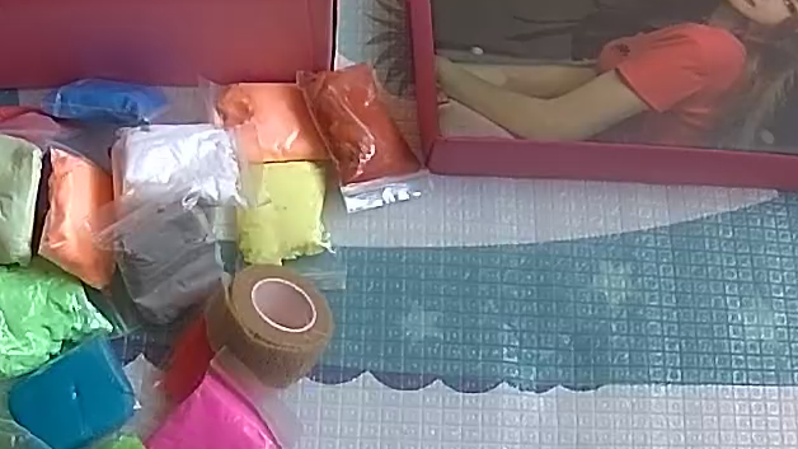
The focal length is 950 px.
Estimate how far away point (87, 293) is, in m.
0.427
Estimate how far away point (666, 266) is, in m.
0.432
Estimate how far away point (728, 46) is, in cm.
43.6
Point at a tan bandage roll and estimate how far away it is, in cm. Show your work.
Position in the image: (271, 319)
Edge pixels: (220, 291), (322, 354)
Apparent size = √((322 - 220)² + (354 - 291)²) = 120 px
Real size ≈ 4.8 cm
Depth = focal length × real size / apparent size = 950 × 4.8 / 120 = 38.0 cm
